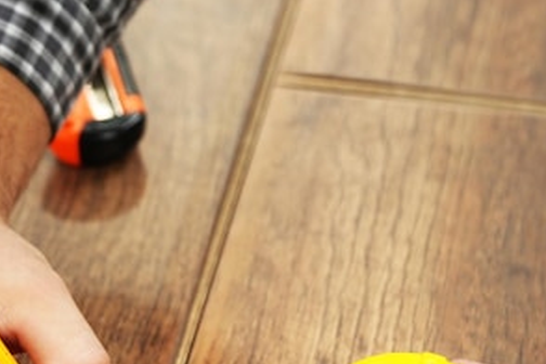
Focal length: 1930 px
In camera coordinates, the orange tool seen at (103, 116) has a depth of 88.0 cm.
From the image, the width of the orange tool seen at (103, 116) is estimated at 3.4 cm.
